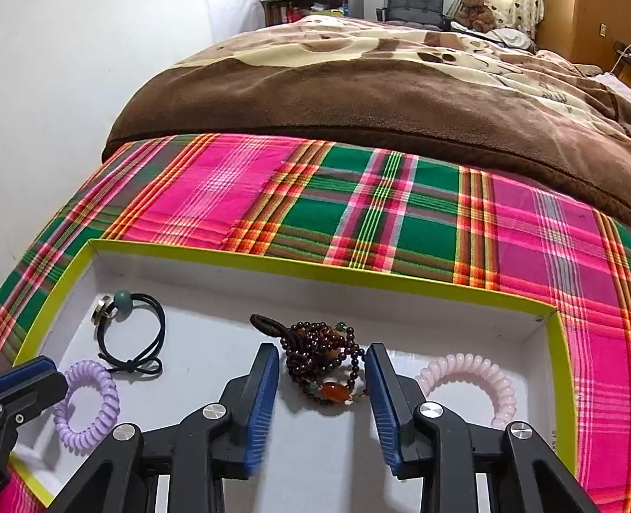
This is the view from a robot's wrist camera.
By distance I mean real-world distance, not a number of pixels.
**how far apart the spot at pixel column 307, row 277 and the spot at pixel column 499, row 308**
9.1 cm

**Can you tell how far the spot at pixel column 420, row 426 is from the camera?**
7.0 cm

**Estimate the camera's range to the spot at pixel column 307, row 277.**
14.0 cm

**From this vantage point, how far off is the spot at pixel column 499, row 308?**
12.1 cm

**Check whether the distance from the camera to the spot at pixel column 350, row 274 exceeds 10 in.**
no

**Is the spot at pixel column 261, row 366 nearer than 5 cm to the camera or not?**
no

